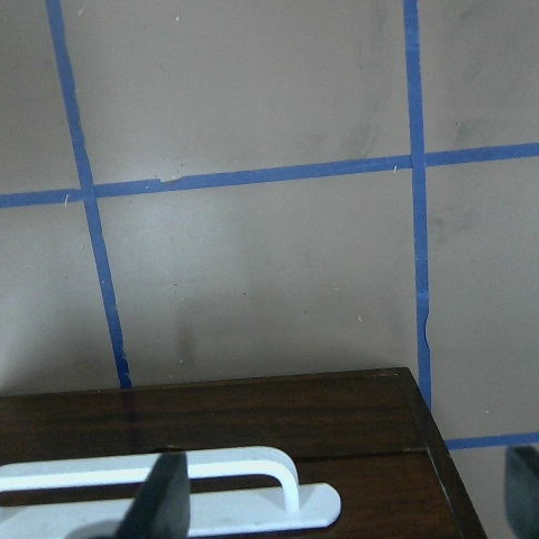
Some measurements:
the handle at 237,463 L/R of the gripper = left
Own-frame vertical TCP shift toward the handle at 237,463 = down
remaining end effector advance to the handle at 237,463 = 9 cm
